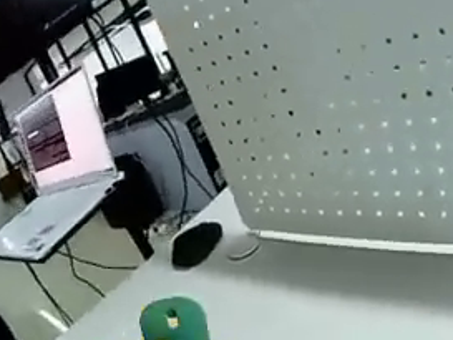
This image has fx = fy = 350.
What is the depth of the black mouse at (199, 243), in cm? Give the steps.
Physical size ~ 9.3 cm
Edge pixels: (171, 259), (222, 230)
Size in the image = sqrt((222 - 171)**2 + (259 - 230)**2) = 59 px
Depth = focal length * physical size / size in the image = 350 * 9.3 / 59 = 55.2 cm
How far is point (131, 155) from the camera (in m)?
2.752
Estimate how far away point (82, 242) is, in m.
3.040
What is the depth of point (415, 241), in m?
0.323
